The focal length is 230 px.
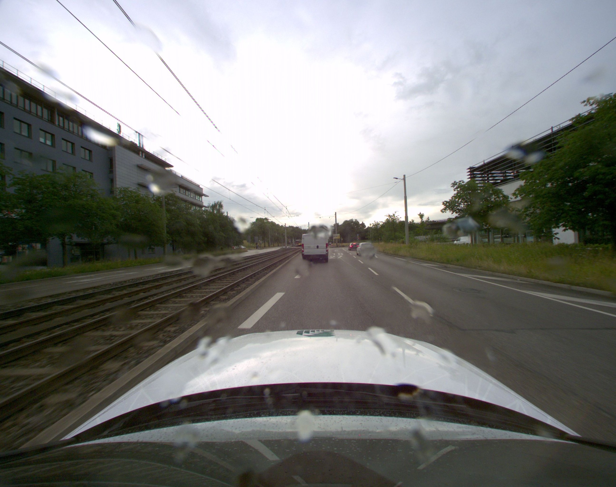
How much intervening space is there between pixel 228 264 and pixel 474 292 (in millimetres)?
15103

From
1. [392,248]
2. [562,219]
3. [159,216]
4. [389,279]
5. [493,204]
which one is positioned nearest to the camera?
[389,279]

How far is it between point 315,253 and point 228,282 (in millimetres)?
8216

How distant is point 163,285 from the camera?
9288mm

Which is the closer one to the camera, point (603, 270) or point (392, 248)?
point (603, 270)

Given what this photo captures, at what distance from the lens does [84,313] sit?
17.0 ft

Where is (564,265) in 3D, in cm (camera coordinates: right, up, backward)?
(928, -84, -849)

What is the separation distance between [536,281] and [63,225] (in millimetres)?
31763

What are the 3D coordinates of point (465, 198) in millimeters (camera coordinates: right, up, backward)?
(13204, 3658, -19831)

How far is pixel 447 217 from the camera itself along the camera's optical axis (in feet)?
67.7

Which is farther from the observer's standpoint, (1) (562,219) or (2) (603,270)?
(1) (562,219)

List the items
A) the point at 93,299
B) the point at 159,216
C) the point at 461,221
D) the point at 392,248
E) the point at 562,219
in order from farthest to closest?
1. the point at 159,216
2. the point at 392,248
3. the point at 461,221
4. the point at 562,219
5. the point at 93,299

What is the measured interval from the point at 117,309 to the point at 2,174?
20905mm

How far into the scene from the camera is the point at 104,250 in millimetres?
37968

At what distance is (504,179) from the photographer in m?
31.0

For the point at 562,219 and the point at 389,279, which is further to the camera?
the point at 562,219

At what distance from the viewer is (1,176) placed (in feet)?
51.2

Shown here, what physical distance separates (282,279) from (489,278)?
7.85 metres

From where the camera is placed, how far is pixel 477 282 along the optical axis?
25.5 feet

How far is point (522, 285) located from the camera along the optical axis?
7.25 m

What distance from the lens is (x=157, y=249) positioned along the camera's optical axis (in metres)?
51.2

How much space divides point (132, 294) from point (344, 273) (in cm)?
798

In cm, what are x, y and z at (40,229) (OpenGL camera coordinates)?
(-2328, 110, -1976)
